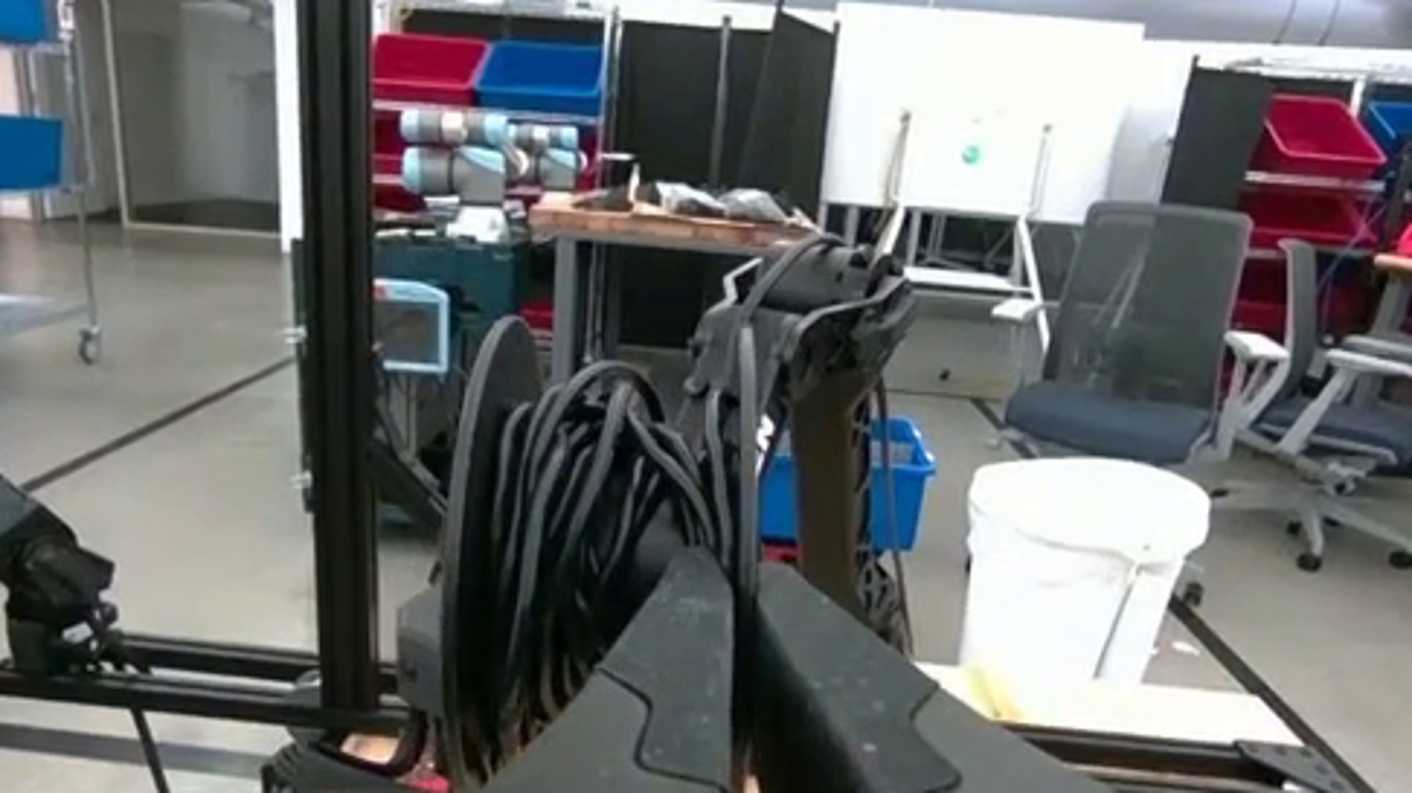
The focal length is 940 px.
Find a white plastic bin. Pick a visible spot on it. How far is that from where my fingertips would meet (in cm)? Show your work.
Where the fingertips would meet: pixel (741, 597), depth ~ 10.9 cm
White plastic bin: pixel (1088, 524), depth ~ 169.8 cm
Ahead = object depth - fingertip depth = 169.8 - 10.9 = 158.9 cm
Right of the fingertips ~ 78.6 cm
Down from the fingertips ~ 13.9 cm
Total distance = sqrt(ahead**2 + right**2 + down**2) = sqrt(158.9**2 + 78.6**2 + 13.9**2) = 177.8 cm
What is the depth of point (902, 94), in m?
4.65
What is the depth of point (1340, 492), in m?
3.59
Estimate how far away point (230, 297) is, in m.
5.54
